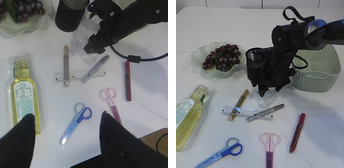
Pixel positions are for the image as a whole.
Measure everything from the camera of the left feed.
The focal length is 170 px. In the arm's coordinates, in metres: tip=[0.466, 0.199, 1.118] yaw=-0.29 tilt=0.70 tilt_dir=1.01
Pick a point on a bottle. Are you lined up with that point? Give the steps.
Bottle: pixel (23, 96)
Going straight down, the gripper lands at: (35, 131)
Offset right in the image ≈ -0.036 m
Offset up in the image ≈ 0.076 m
Image right, in the arm's axes = (cos(yaw), sin(yaw)) = (cos(-0.29), sin(-0.29)) = (0.958, -0.286)
Image up, in the arm's axes = (-sin(yaw), cos(yaw)) = (0.286, 0.958)
Move = offset right × image right + offset up × image up = -0.036 × (0.958, -0.286) + 0.076 × (0.286, 0.958) = (-0.013, 0.083) m
New position = tip + move = (0.466, 0.199) + (-0.013, 0.083) = (0.453, 0.282) m
Distance to move = √((-0.013)² + 0.083²) = 0.084 m
Lined up (within 0.02 m)? 0.084 ≥ 0.02, so no
